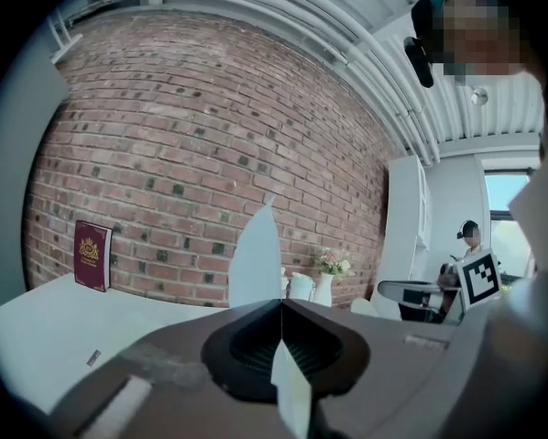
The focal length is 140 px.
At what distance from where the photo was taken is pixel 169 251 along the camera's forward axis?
0.400m

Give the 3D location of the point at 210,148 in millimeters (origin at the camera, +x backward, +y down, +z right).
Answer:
(-457, -265, -233)

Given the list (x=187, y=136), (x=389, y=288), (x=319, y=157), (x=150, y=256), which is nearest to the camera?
(x=389, y=288)

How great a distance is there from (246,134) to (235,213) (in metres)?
0.324

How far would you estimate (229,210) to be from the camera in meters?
0.491

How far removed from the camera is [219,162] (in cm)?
47.3

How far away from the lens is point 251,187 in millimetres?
525

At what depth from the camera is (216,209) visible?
1.547ft

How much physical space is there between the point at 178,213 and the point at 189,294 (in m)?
0.297

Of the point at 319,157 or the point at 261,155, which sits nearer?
the point at 261,155

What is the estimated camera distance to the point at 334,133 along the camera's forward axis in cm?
72.8

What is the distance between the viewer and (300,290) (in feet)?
1.549

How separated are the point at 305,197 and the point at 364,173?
571 millimetres

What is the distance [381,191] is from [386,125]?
0.911 m

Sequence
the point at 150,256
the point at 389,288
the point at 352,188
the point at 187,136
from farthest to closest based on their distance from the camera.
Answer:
the point at 352,188, the point at 187,136, the point at 150,256, the point at 389,288

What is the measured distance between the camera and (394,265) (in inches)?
29.57

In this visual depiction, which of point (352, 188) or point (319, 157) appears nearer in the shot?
point (319, 157)

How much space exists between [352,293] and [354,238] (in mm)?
400

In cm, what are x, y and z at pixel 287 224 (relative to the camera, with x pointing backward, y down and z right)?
(-59.0, 2.4, 5.7)

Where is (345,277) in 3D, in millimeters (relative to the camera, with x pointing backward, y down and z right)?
(-768, 360, 453)

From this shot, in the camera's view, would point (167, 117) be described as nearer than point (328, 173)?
Yes

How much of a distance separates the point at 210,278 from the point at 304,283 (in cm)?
35.0

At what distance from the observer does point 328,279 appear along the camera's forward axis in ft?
1.757
